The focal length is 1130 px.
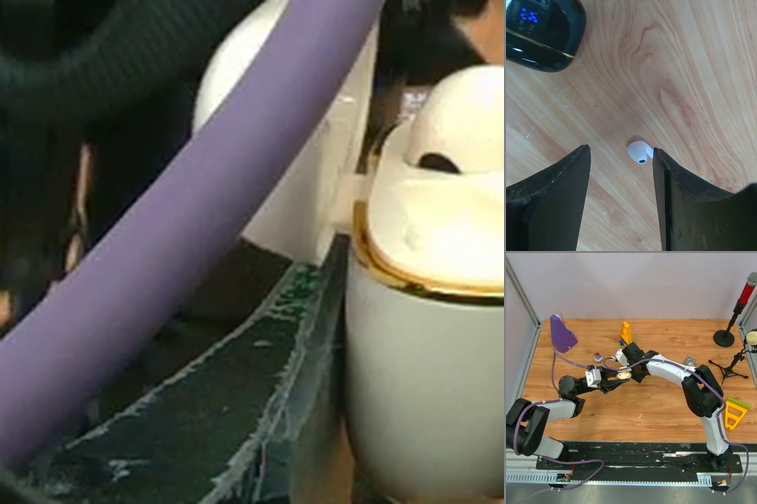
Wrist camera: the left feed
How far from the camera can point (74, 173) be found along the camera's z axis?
18.4 centimetres

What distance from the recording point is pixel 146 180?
0.199 meters

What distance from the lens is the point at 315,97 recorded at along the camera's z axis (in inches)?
3.97

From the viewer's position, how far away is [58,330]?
9.4cm

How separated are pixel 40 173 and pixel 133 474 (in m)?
0.109

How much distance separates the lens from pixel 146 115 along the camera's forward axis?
0.617ft

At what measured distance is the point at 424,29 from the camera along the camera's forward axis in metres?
0.184

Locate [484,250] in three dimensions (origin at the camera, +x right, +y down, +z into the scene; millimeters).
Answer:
(22, 0, 103)

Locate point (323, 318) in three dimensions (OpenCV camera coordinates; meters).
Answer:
(0.007, 0.006, 0.110)

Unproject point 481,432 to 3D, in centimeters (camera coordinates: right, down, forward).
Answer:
(2.1, 1.6, 10.2)

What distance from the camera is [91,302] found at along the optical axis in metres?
0.095

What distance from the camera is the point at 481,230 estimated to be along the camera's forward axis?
0.107 metres

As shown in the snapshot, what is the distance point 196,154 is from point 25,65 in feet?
0.248

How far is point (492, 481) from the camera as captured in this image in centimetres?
10.6
